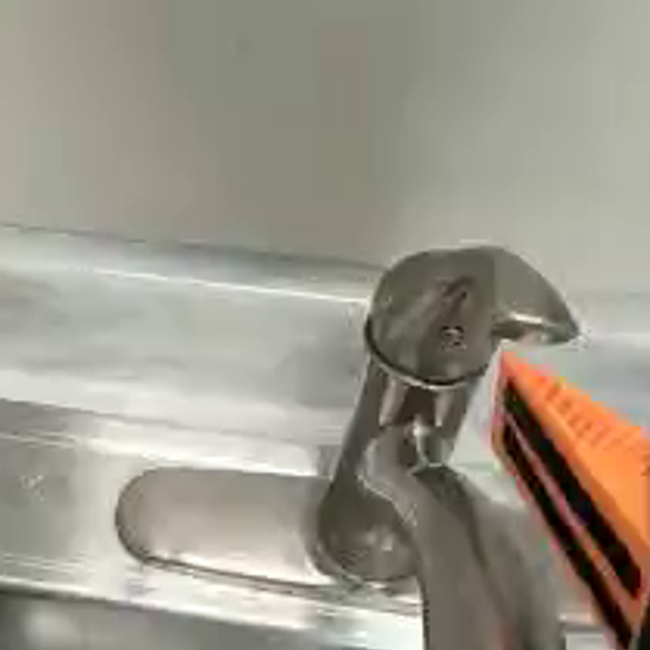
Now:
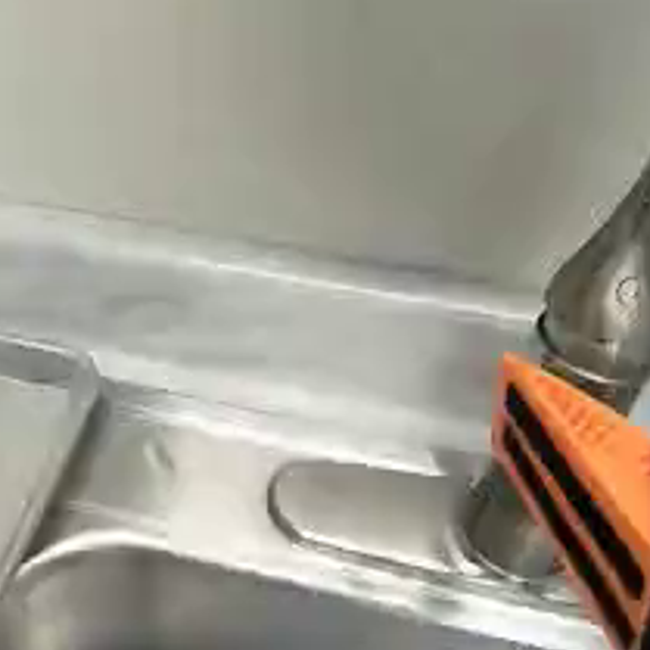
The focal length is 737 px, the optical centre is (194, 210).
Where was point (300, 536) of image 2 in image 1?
[151, 556]
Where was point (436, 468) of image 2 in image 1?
[310, 468]
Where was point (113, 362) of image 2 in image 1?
out of view
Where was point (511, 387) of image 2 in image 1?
on the gripper
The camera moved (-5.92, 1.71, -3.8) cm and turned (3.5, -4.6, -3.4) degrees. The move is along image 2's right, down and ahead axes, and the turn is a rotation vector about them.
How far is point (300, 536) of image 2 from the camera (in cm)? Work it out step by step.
In image 1: (151, 556)
Lens distortion: small
Without the rotation = (151, 556) rotated by (-3.5, 4.6, 3.4) degrees = (187, 610)
Disparity in x = 187 - 300 = -113 px
Pixels from centre = 187 - 194 = -7 px
Depth = (focal length × move right - pixels from centre × move ahead) / disparity = (737 × (-5.92) - (-7) × (-3.8)) / (-113) = (-4363.04 - 26.6) / (-113) = -4389.64 / (-113) = 38.8 cm
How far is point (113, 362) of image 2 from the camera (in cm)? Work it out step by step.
In image 1: out of view, so can't triangulate
Depth ≈ 47.5 cm
